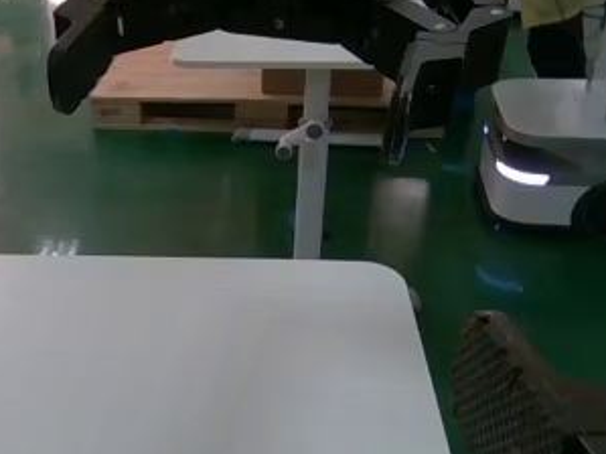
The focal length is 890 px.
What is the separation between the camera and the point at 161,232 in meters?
2.39

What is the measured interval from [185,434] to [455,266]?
149.7 centimetres

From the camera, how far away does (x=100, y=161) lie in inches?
107.72

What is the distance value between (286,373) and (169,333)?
12.6 centimetres

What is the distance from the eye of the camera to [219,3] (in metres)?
0.33

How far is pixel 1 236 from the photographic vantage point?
7.532ft

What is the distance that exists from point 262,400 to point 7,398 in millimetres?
237

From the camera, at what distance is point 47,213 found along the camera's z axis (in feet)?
7.95

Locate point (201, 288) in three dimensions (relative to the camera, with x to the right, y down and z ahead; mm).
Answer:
(-114, 68, 974)

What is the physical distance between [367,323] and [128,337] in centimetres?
25.8

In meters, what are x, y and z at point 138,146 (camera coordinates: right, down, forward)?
(-0.537, -0.262, 2.856)

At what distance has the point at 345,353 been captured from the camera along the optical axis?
35.93 inches

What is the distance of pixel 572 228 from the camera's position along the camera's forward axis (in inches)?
93.16

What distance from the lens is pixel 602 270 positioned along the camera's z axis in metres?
2.24

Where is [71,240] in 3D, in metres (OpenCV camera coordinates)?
(-0.622, 0.033, 2.320)

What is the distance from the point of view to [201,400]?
80.9 centimetres

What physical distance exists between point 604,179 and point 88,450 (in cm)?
183.0
